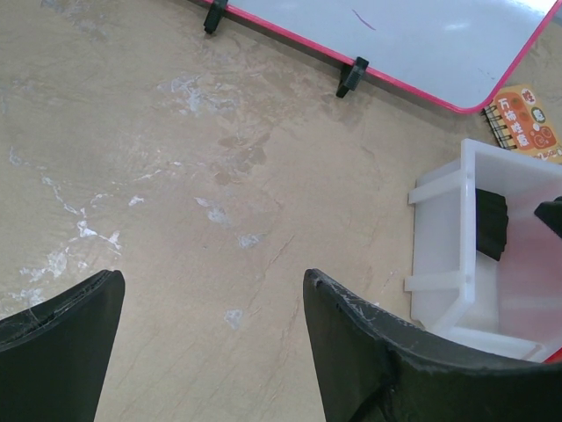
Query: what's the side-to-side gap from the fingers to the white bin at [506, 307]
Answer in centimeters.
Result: 28.4 centimeters to the right
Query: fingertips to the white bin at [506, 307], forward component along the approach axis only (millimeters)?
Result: about 103 millimeters
